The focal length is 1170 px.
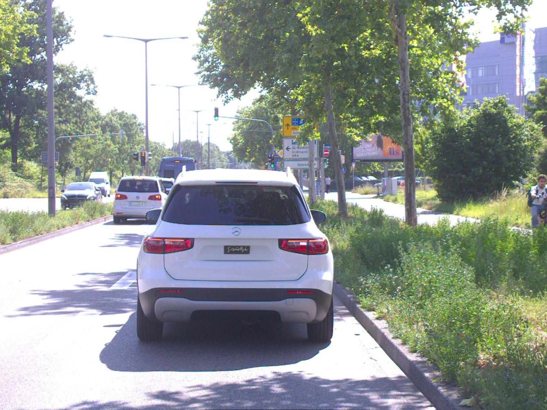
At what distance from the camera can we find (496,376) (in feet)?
27.5

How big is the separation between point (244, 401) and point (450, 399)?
1442 millimetres

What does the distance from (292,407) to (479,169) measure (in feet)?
158

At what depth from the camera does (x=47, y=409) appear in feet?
25.4

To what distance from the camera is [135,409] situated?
25.6ft

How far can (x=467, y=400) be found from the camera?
7.58m

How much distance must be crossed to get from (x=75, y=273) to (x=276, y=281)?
30.5 feet

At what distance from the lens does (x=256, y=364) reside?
32.4 feet

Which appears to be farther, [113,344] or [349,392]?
[113,344]

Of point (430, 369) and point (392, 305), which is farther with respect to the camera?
point (392, 305)

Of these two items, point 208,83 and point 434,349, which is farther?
point 208,83

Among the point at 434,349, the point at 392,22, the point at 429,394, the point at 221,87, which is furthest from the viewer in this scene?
the point at 221,87

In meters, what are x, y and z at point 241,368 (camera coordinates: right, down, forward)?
(-0.26, 1.33, 9.62)

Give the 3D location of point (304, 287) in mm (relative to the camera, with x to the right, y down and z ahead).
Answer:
(267, 718, 10203)

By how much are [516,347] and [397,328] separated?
87.7 inches

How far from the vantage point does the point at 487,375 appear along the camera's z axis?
27.0ft

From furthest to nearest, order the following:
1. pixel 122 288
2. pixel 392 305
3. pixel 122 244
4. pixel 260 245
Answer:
pixel 122 244 > pixel 122 288 > pixel 392 305 > pixel 260 245

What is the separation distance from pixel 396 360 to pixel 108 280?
843cm

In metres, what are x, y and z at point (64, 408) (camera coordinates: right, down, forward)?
(-1.40, 1.36, 7.85)

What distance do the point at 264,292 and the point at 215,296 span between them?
42 cm

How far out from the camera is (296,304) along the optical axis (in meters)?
10.2

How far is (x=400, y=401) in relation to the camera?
8253mm

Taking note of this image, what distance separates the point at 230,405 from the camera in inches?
316
